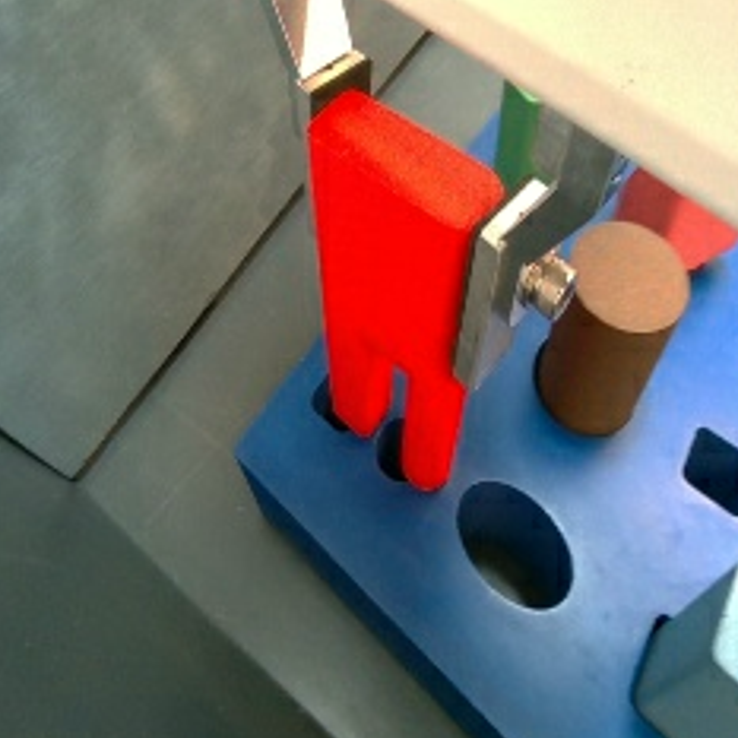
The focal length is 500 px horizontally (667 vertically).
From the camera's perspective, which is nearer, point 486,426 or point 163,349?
point 486,426

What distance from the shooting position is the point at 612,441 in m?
0.200

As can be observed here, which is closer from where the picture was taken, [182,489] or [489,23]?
[489,23]

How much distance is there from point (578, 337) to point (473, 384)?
69mm

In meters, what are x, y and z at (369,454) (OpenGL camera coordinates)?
(0.000, -0.027, -0.206)

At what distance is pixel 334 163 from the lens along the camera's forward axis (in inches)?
4.90

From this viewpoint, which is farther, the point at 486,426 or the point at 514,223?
the point at 486,426

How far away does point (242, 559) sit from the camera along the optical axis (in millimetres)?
241

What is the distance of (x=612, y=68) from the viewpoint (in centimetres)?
6.0

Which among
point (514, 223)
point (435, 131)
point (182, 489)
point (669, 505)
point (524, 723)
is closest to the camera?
point (514, 223)

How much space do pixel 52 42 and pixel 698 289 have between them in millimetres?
343

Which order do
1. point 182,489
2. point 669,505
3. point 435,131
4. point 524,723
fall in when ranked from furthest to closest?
point 435,131
point 182,489
point 669,505
point 524,723

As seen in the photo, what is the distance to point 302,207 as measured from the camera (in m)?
0.352

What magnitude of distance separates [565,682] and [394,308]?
112mm

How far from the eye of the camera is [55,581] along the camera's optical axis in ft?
0.550

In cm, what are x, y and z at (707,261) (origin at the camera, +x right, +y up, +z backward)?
(16.4, 3.9, -23.7)

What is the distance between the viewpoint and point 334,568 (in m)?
0.198

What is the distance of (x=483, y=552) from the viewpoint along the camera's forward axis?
233 millimetres

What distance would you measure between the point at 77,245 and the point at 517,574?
261 millimetres

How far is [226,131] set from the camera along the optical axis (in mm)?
321

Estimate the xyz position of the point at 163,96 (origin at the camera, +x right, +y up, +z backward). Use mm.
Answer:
(-124, 123, -299)

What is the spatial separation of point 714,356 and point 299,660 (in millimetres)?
208

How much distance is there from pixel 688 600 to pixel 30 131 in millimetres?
340
